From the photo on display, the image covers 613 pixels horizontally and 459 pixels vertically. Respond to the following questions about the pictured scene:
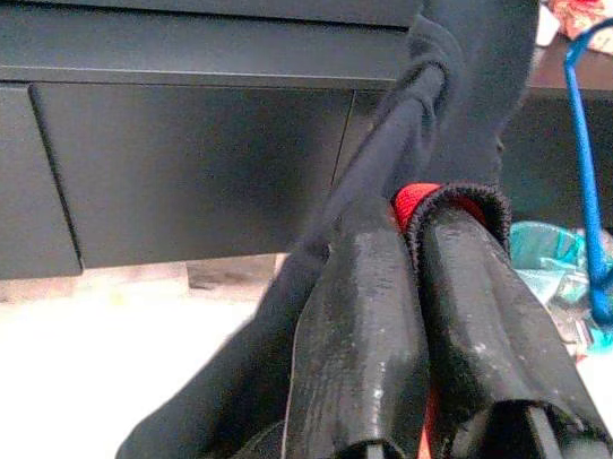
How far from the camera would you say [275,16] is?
0.621 metres

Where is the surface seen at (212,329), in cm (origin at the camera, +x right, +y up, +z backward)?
(-17.2, -18.4, -86.5)

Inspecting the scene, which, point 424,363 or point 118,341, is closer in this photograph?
point 424,363

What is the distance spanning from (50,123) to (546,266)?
2.690 ft

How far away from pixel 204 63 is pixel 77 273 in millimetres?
395

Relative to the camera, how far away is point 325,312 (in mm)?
62

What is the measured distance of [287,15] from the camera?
2.070ft

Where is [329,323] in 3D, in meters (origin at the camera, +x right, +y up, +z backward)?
(0.003, -0.012, -0.060)

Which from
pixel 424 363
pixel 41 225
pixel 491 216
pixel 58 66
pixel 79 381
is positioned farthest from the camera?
pixel 79 381

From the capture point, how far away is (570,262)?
2.702 ft

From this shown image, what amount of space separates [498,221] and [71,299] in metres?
0.913

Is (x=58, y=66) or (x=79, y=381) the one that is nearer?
(x=58, y=66)

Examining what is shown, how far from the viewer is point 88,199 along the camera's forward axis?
0.613 meters

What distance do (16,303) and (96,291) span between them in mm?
129

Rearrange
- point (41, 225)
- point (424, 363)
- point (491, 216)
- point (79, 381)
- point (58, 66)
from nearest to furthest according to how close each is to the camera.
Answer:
point (424, 363) → point (491, 216) → point (58, 66) → point (41, 225) → point (79, 381)

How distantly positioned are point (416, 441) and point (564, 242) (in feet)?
3.060

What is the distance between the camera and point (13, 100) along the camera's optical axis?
484 millimetres

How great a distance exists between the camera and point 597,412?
0.055m

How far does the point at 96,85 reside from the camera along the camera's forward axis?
493mm

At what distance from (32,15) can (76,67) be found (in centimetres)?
11.1

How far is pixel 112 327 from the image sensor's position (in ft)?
2.741

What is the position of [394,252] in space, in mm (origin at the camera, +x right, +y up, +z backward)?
(13, -3, -66)

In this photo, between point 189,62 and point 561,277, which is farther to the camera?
point 561,277
